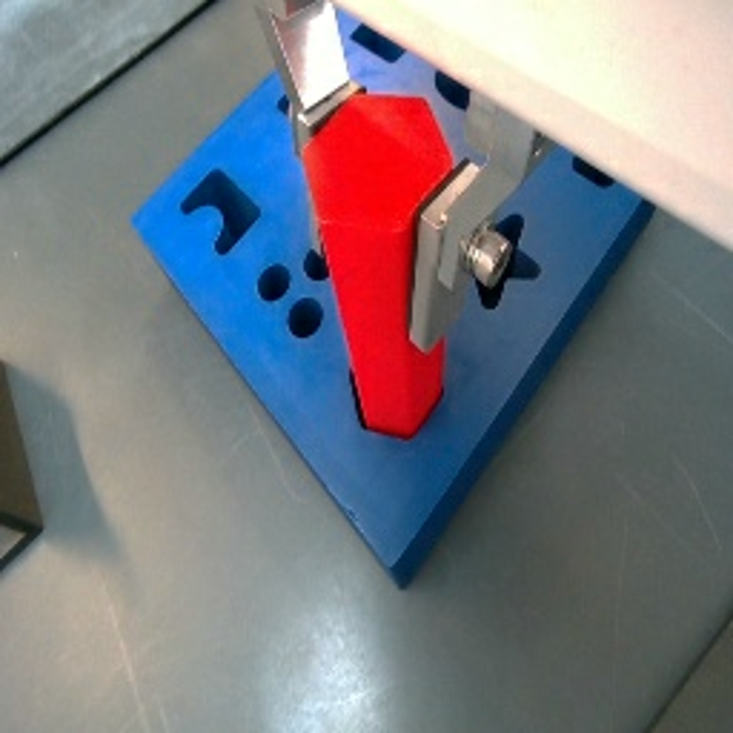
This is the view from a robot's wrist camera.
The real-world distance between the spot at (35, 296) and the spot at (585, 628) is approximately 399 millimeters.
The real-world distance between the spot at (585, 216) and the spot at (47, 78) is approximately 466 millimeters.
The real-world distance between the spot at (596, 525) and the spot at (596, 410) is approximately 46 millimeters.
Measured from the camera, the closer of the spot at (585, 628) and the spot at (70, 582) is the spot at (585, 628).
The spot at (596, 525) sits 216 millimeters from the camera.
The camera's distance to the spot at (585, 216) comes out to 222 millimeters.
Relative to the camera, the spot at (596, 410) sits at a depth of 235 millimeters.
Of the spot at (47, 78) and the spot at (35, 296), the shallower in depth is the spot at (35, 296).
